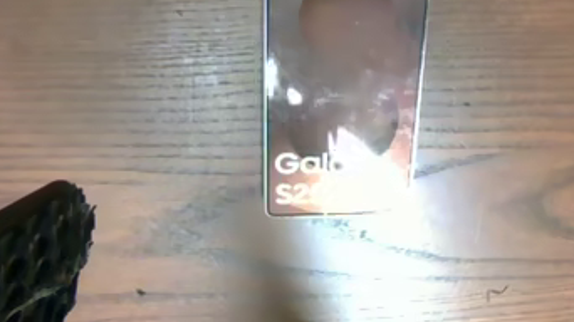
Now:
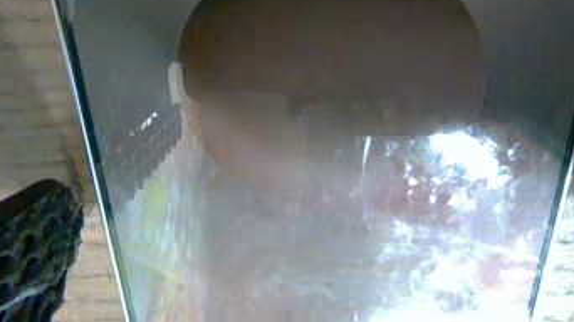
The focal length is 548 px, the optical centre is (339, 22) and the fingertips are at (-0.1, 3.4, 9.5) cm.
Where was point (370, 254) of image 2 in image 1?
[359, 83]
